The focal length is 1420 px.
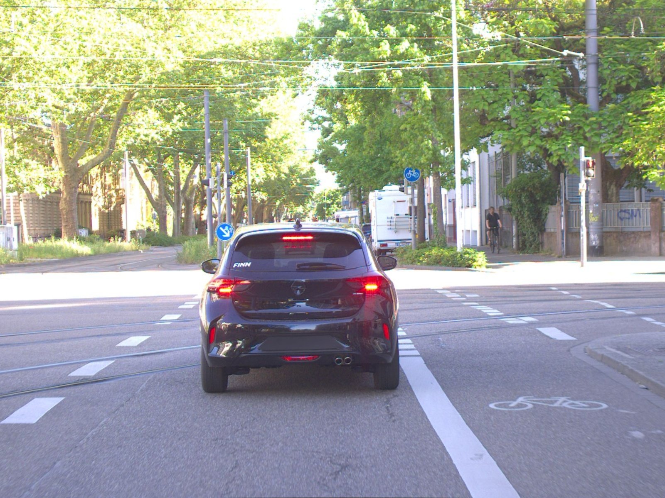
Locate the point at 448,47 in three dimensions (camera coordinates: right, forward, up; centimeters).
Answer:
(374, 4592, 648)

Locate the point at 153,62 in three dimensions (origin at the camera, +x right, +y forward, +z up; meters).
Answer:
(-9.39, 74.78, 9.77)

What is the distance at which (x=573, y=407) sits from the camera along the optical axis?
11215 mm

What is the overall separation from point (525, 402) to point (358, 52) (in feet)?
114

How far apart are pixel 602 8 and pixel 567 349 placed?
3189cm

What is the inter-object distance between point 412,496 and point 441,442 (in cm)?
186

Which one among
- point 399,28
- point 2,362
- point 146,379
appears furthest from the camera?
point 399,28

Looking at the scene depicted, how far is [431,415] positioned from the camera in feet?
35.9

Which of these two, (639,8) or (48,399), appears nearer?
(48,399)

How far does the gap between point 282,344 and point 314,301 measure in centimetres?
42

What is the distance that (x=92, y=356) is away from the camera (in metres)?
16.0

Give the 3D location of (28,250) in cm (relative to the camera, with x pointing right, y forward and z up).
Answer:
(-1377, 6460, -5)

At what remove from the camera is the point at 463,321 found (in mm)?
20232

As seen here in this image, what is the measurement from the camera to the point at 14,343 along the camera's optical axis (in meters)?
18.2

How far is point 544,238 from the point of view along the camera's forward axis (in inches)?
2067

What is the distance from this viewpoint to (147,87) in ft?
260

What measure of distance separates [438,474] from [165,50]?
67862 millimetres

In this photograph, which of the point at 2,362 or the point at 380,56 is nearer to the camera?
the point at 2,362

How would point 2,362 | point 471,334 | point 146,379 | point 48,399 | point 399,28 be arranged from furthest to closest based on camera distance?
1. point 399,28
2. point 471,334
3. point 2,362
4. point 146,379
5. point 48,399

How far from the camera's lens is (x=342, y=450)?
9346 millimetres

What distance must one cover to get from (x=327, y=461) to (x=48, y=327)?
12.4 metres

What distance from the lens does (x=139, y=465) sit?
8.78 metres

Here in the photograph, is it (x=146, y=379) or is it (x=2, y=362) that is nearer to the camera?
(x=146, y=379)
